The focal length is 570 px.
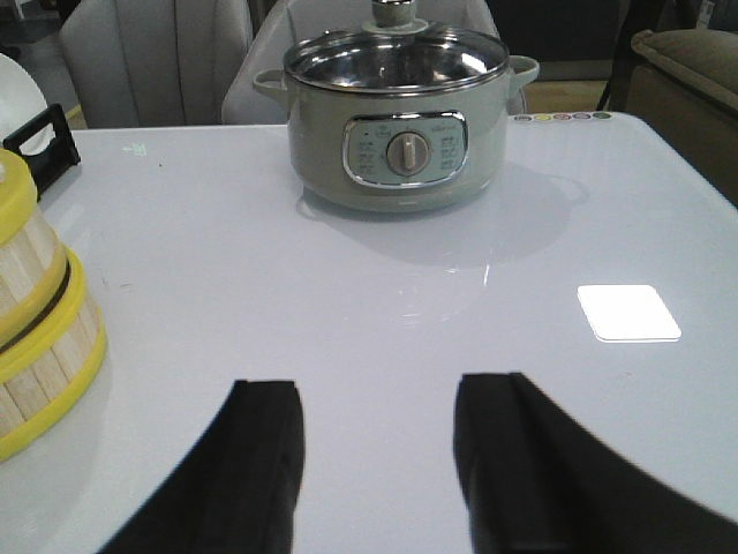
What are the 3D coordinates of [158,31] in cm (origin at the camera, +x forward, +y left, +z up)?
(140.3, 50.7, 56.8)

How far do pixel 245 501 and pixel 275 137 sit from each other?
2.499ft

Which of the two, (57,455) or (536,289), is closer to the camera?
(57,455)

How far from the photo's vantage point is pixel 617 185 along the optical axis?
0.66m

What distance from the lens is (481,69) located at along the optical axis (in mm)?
563

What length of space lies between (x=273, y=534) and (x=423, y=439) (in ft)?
0.99

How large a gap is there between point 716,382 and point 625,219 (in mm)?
231

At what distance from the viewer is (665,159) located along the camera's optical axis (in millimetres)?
705

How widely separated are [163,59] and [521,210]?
1153 millimetres

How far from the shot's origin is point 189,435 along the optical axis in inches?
15.03

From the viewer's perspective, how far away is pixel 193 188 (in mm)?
682

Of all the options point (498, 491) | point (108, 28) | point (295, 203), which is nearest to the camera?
point (498, 491)

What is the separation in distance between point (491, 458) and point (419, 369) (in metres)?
0.33

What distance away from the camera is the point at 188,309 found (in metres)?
0.49

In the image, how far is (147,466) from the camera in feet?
1.19

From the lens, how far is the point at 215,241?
0.58 meters

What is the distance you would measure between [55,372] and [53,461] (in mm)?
58

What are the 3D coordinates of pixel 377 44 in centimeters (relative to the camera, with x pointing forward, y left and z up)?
(59.1, -1.3, 22.7)

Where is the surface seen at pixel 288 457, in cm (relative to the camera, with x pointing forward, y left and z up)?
(9.5, 1.3, -3.2)

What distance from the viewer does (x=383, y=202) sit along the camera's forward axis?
0.57 metres

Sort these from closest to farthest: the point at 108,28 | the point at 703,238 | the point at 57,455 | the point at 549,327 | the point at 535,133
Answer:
the point at 57,455, the point at 549,327, the point at 703,238, the point at 535,133, the point at 108,28

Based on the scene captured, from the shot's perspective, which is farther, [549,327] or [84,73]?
[84,73]
